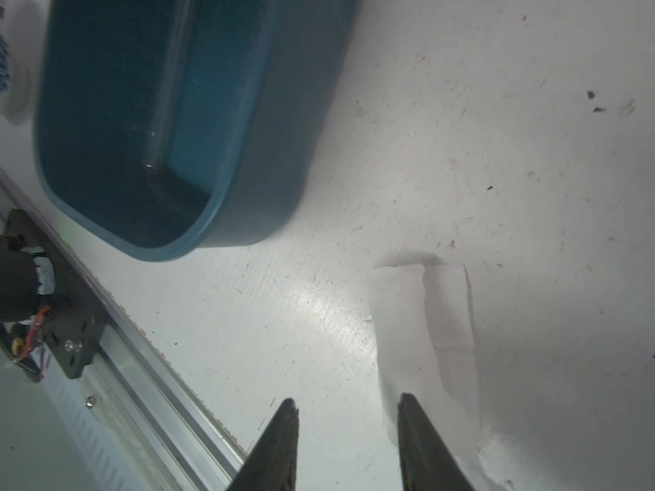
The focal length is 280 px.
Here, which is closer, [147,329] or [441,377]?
[441,377]

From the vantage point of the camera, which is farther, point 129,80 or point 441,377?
point 129,80

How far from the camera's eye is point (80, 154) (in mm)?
175

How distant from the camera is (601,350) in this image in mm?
106

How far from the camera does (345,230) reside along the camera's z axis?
5.97 inches

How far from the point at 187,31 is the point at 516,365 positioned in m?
0.274

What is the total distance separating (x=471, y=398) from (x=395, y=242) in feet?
0.247

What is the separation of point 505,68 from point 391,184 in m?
0.068

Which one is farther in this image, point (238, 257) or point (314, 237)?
point (238, 257)

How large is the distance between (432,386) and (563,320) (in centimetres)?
6.0

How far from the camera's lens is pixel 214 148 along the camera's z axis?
0.639 ft

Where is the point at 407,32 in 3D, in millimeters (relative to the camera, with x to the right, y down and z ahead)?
(42, -103, 146)

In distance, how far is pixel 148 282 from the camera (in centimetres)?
21.8

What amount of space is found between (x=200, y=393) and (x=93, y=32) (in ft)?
0.741

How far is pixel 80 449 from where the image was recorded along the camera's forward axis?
242 millimetres

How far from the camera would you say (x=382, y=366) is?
0.139 meters

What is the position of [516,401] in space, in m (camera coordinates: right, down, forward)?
(0.081, 0.063, 0.116)

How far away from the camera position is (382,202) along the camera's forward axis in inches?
5.69

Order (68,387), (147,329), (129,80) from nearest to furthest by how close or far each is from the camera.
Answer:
(129,80) → (147,329) → (68,387)

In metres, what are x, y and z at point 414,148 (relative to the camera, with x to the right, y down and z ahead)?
(0.044, -0.045, 0.140)

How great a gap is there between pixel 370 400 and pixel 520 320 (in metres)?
0.080

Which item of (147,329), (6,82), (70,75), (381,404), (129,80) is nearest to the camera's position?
(381,404)

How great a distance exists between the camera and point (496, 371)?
11.9 cm
